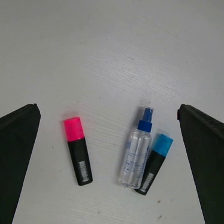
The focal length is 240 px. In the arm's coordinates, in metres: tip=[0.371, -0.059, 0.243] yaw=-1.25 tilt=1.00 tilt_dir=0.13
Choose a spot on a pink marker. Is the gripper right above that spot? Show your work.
Pink marker: at (78, 150)
Where the gripper would land: (71, 105)
Gap right in the image ≈ 0.009 m
Gap up in the image ≈ -0.068 m
Image right, in the arm's axes = (cos(yaw), sin(yaw)) = (cos(-1.25), sin(-1.25)) = (0.315, -0.949)
Image up, in the arm's axes = (-sin(yaw), cos(yaw)) = (0.949, 0.315)
Move = gap right · image right + gap up · image up = 0.009 · (0.315, -0.949) + (-0.068) · (0.949, 0.315) = (-0.062, -0.030) m
New position = tip + move = (0.371, -0.059) + (-0.062, -0.030) = (0.309, -0.089) m
Distance to move = √((-0.062)² + (-0.030)²) = 0.069 m
Lined up (within 0.02 m)? 0.069 ≥ 0.02, so no
